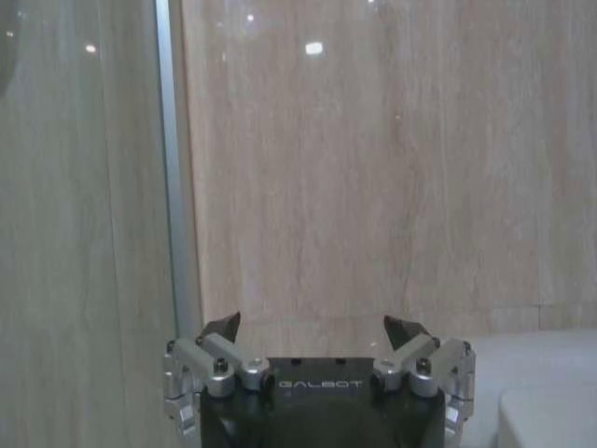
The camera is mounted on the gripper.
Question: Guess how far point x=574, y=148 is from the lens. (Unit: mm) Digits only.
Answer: 432

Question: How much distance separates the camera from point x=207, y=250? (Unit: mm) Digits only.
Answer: 490

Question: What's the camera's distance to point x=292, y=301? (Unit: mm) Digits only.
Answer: 472

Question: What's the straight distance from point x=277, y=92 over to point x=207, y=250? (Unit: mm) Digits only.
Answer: 225

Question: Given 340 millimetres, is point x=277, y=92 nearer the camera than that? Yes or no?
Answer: no

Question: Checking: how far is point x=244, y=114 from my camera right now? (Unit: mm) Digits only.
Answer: 496

